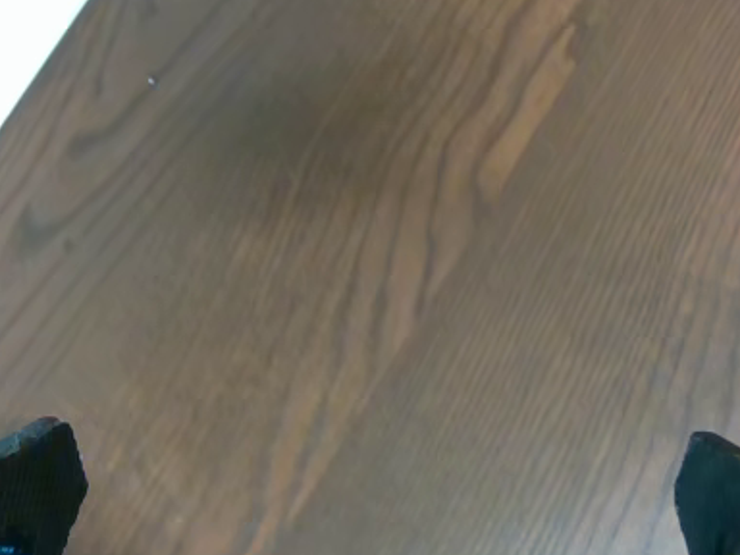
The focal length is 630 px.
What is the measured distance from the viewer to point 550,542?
1.088 ft

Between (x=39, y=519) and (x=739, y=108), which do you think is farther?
(x=739, y=108)

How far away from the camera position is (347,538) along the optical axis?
358 millimetres

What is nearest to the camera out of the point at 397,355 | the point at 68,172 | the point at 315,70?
the point at 397,355

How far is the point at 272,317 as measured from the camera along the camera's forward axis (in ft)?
1.290

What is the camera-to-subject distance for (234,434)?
386mm

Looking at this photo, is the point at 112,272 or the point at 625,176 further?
the point at 112,272

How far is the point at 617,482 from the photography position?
32.8cm

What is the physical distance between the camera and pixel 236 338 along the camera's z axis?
0.396 meters

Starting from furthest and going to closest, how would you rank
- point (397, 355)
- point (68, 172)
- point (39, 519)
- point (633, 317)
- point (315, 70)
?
1. point (68, 172)
2. point (315, 70)
3. point (397, 355)
4. point (633, 317)
5. point (39, 519)

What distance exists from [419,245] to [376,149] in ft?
0.228

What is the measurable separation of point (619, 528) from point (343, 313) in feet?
0.618

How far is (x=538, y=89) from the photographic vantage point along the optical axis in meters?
0.376

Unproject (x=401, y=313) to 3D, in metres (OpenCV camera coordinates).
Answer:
(0.019, 0.021, 0.373)

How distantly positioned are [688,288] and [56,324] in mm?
400

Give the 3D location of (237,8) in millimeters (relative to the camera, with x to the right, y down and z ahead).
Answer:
(-95, -194, 442)

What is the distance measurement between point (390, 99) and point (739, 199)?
0.211 metres

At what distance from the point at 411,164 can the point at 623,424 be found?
0.191 m

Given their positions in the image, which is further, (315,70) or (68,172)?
(68,172)

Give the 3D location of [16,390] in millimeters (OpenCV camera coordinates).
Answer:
(-243, 77, 430)

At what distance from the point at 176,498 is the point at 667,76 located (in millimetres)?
387

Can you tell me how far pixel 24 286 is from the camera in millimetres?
444

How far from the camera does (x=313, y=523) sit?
0.364m
